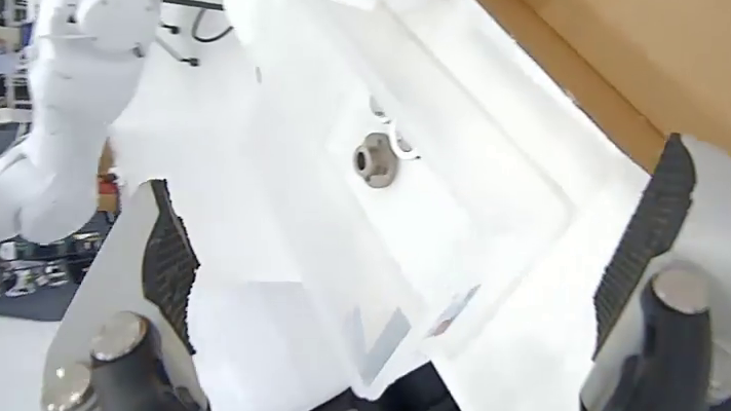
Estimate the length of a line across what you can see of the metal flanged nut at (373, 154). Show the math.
Real span: about 5.4 cm
Endpoints: (365, 136), (387, 186)
Span in the image = sqrt((387 - 365)^2 + (186 - 136)^2) = 55 px
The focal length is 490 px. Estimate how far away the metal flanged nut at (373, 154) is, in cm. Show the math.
Distance = focal length * real span / span in the image = 490 * 5.4 / 55 = 48.1 cm
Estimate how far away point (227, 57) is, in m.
2.470
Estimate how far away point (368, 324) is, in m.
0.417
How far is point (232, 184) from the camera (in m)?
2.475
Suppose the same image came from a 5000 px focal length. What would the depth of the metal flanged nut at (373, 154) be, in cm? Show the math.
Distance = focal length * real span / span in the image = 5000 * 5.4 / 55 = 490.9 cm
